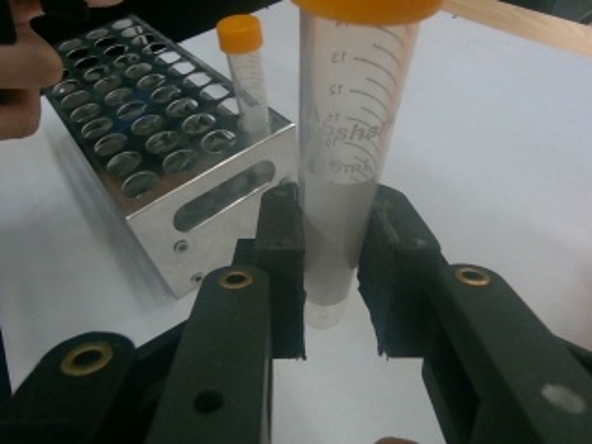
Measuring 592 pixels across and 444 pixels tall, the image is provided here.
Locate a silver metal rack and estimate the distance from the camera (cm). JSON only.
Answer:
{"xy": [160, 174], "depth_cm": 20.6}

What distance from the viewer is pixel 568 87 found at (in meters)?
0.327

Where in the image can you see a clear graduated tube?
[345,158]

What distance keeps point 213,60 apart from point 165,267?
0.295 meters

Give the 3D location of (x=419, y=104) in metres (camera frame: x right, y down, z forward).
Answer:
(0.104, -0.100, 0.339)

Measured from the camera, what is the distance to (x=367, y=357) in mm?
203

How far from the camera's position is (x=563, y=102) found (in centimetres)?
31.6

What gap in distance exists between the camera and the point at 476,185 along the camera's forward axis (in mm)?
270

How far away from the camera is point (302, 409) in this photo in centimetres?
19.1

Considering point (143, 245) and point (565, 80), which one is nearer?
point (143, 245)

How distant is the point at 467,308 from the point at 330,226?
0.032 m

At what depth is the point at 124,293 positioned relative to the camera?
0.824 ft

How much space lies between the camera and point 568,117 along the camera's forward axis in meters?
0.303

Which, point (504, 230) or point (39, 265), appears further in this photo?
point (39, 265)

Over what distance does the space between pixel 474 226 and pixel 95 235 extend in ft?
0.847

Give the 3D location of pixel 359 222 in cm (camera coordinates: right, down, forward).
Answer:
(1.4, 0.0, 8.7)

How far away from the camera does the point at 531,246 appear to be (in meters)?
0.233

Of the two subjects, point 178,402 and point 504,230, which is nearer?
point 178,402

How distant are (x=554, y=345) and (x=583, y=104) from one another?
1.097 ft
